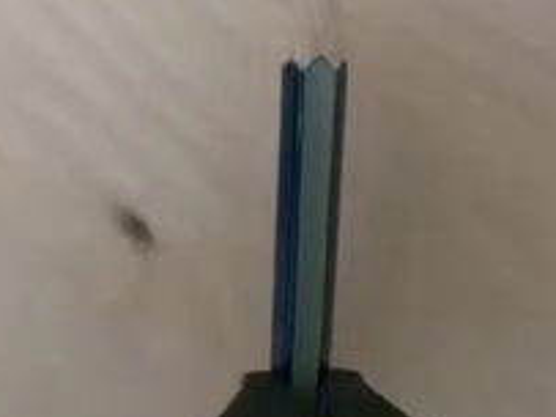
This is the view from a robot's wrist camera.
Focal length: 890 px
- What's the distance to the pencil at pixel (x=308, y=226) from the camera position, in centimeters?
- 10.6 centimeters
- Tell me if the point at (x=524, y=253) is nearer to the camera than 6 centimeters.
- Nope
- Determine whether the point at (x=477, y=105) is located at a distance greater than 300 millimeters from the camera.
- Nope
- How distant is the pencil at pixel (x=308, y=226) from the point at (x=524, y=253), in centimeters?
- 2.9 centimeters
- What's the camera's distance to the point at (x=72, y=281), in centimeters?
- 12.0 centimeters
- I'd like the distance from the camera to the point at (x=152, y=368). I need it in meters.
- 0.120 meters
